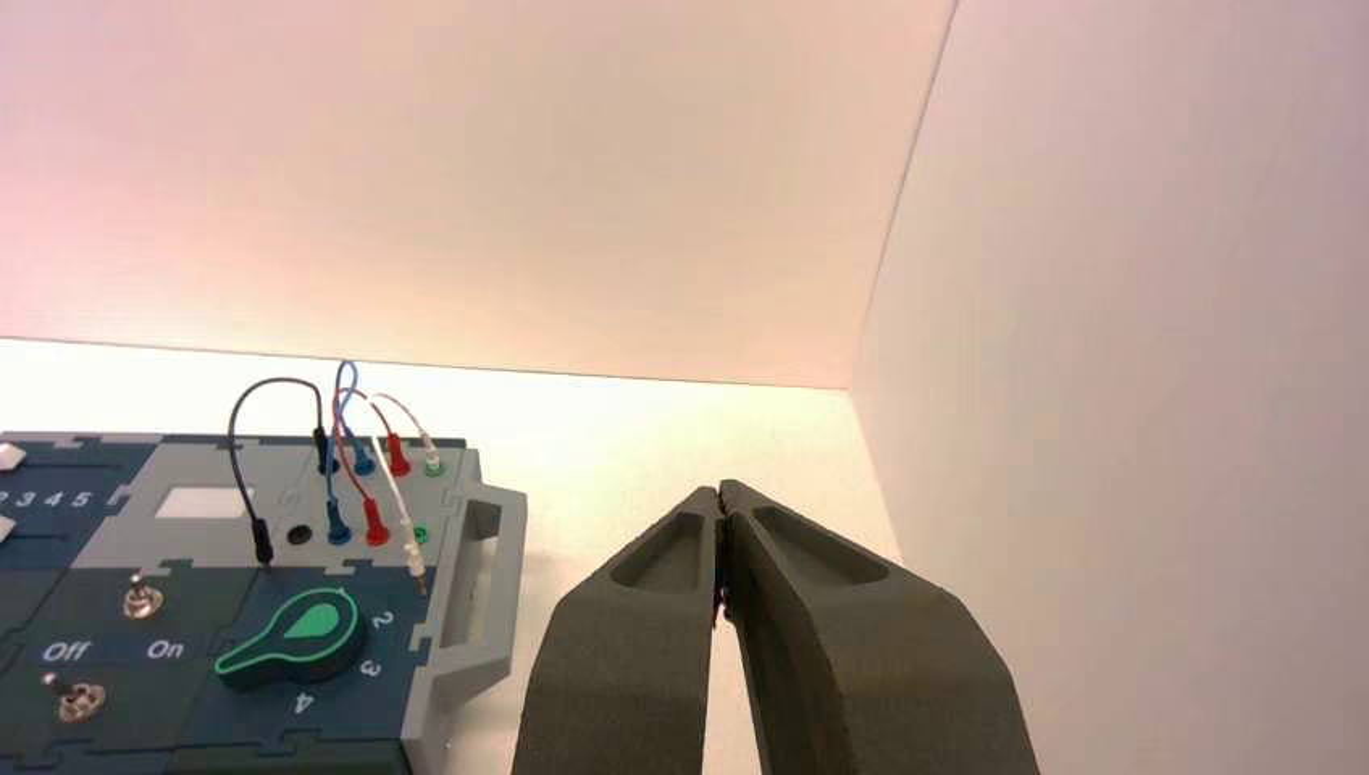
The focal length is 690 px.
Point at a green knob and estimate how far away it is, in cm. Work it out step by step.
Location: (305, 645)
Edge pixels: (270, 618), (322, 680)
Size in the image = sqrt((322 - 270)**2 + (680 - 618)**2) = 81 px
True size ~ 4.1 cm
Distance = focal length * true size / size in the image = 690 * 4.1 / 81 = 34.9 cm
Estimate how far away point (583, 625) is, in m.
0.077
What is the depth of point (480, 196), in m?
0.575
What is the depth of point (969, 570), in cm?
45.4
